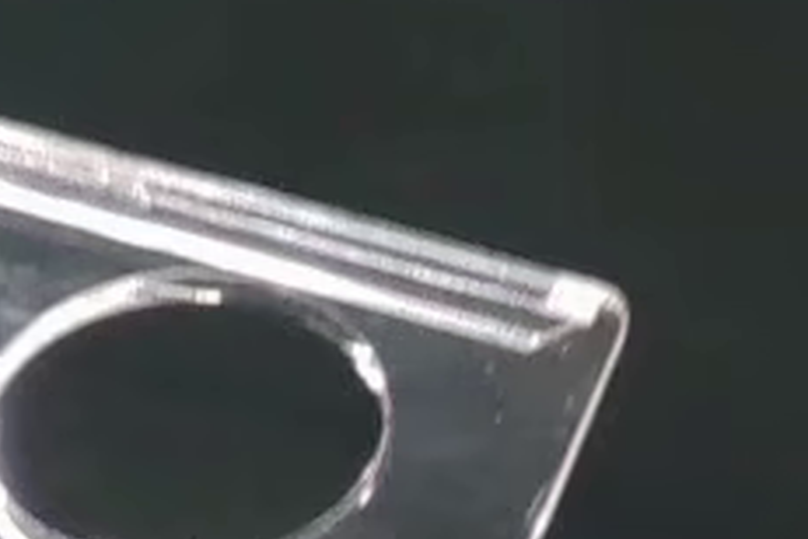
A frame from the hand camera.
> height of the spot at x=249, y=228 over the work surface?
Approx. 18.3 centimetres
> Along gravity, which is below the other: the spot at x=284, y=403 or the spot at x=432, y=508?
The spot at x=284, y=403
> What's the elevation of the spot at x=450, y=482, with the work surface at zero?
Approx. 18.2 centimetres
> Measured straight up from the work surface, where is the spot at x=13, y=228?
Approx. 18.7 centimetres
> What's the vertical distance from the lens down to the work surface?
Approx. 35.9 centimetres
